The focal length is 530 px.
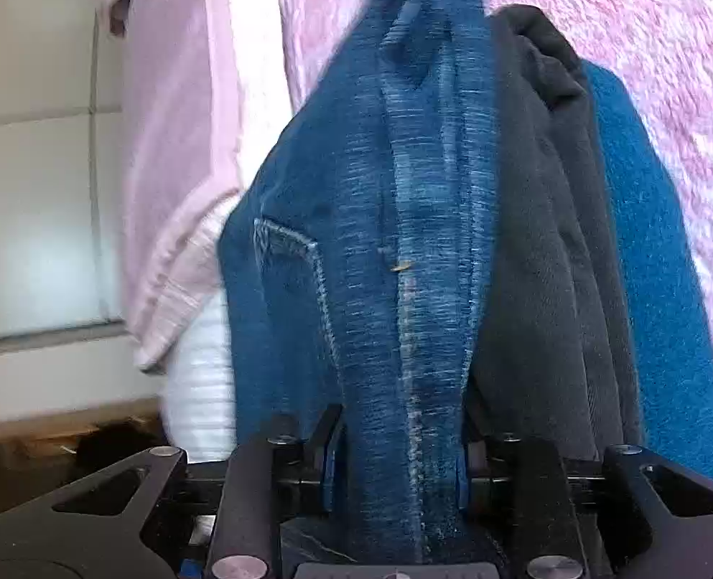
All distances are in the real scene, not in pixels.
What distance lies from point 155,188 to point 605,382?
22.68 inches

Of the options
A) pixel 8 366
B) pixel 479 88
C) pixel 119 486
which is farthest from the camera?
pixel 8 366

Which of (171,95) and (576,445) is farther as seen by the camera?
(171,95)

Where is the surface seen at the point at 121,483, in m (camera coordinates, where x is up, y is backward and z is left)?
(-0.031, -0.077, 0.038)

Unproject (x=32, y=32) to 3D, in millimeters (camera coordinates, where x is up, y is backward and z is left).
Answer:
(1100, -1830, 1425)

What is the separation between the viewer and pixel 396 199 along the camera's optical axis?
101 millimetres

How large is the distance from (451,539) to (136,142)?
68.1 centimetres

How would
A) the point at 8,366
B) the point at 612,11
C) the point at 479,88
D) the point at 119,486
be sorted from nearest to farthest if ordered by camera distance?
the point at 119,486
the point at 479,88
the point at 612,11
the point at 8,366

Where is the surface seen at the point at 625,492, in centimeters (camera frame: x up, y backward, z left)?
(-3.1, -7.0, -4.0)

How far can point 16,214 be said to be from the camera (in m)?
1.771

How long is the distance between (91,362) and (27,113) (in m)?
1.047

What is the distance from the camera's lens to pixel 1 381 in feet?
5.361

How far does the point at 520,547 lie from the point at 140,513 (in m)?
0.051

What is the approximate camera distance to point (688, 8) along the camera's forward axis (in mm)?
175

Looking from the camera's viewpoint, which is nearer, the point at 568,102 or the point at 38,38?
the point at 568,102

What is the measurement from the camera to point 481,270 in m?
0.098

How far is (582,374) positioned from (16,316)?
209.5 centimetres

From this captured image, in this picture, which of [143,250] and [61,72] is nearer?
[143,250]

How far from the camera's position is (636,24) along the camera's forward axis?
20.3 cm

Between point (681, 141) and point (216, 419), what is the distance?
0.548 meters

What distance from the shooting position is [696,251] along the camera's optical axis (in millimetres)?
189

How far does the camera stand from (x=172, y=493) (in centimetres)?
7.7

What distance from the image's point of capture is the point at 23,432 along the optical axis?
5.626 ft
